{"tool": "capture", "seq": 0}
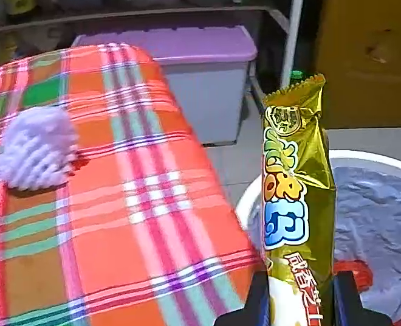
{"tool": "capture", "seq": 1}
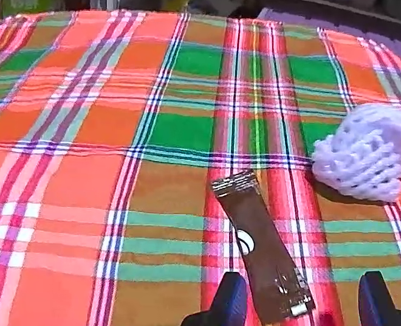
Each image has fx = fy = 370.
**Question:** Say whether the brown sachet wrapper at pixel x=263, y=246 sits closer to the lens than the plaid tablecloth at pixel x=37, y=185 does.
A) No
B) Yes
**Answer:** B

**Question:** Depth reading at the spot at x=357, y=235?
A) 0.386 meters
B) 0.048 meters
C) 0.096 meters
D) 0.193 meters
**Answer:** D

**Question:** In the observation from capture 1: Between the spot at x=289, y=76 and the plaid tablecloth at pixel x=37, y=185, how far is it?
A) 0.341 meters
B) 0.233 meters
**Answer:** B

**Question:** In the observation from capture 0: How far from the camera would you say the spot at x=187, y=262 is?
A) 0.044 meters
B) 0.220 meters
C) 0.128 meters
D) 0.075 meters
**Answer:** B

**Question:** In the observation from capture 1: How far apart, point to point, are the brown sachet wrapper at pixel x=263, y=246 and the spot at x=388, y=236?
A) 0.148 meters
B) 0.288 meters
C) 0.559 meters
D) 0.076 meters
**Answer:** D

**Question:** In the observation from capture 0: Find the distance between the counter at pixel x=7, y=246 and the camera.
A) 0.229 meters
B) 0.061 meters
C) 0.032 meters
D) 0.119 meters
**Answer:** A

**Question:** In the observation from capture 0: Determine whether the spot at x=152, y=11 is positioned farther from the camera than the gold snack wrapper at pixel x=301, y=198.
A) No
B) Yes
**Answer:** B

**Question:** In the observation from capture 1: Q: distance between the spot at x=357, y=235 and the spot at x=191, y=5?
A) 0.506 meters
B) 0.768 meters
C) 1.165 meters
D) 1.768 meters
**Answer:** C

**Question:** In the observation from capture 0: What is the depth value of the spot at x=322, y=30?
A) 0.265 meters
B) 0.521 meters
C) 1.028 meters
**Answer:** C

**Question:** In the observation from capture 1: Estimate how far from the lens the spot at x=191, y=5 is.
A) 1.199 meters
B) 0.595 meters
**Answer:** A

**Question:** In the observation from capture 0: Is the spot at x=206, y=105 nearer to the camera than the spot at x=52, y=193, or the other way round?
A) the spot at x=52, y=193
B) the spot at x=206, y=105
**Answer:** A

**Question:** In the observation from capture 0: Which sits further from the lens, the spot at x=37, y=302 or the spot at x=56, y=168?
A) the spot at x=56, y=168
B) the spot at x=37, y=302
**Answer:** A

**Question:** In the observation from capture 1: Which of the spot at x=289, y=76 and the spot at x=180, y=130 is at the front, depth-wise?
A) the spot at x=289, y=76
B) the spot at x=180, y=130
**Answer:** B

